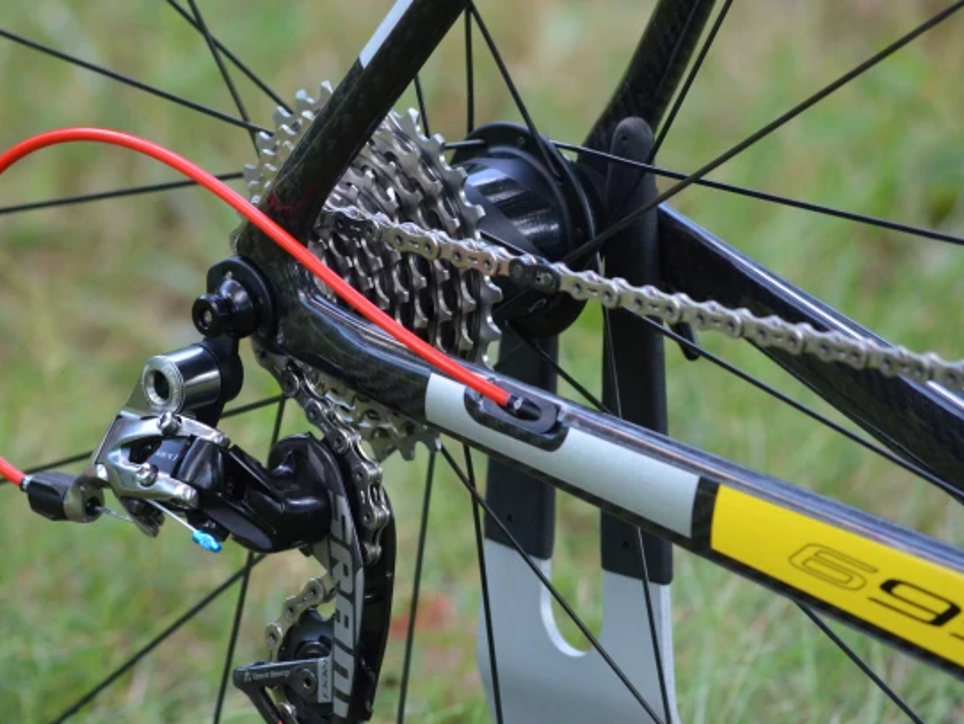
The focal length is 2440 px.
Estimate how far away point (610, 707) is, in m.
0.848
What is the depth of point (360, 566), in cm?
74.8
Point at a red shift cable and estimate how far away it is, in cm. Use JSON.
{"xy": [212, 187], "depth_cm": 74.8}
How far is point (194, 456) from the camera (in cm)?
74.3
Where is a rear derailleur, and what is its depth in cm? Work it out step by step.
Location: (262, 522)
Endpoints: (137, 383), (372, 703)
Apparent size = √((372 - 137)² + (703 - 383)²) = 397 px
Actual size ≈ 12.3 cm
Distance from the camera = focal length × actual size / apparent size = 2440 × 12.3 / 397 = 75.6 cm
